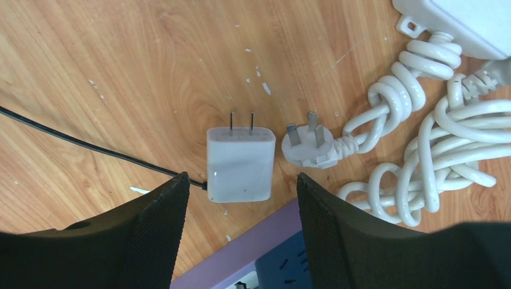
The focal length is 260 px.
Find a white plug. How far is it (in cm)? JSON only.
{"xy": [240, 146], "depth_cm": 12.8}
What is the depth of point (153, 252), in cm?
9.4
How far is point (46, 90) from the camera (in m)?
0.147
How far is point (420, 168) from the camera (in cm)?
18.5
